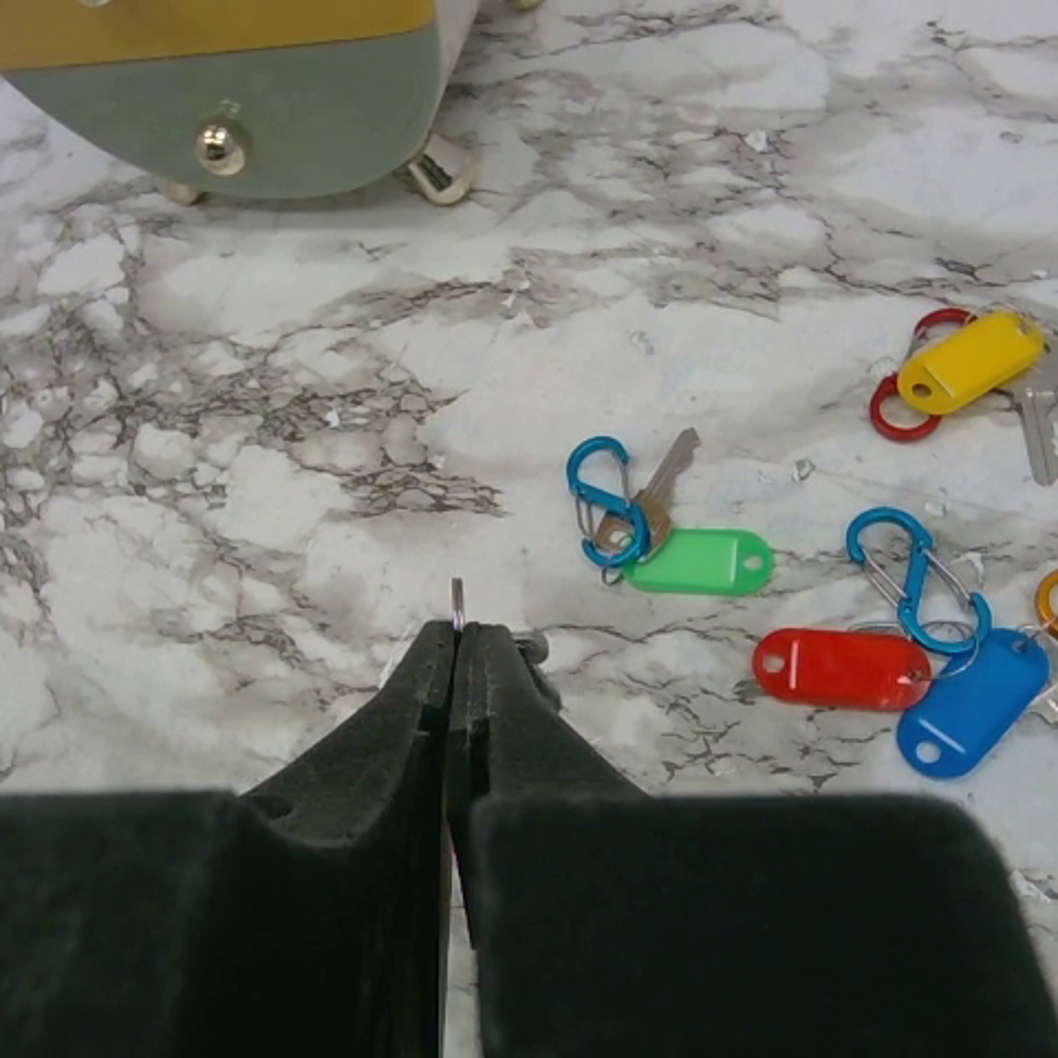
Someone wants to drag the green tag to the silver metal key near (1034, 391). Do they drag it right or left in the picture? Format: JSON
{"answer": "right"}

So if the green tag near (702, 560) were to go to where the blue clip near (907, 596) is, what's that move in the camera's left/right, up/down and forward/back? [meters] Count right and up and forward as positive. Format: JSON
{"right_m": 0.053, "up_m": -0.009, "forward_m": -0.029}

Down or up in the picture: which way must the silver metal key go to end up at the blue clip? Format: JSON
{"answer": "down"}

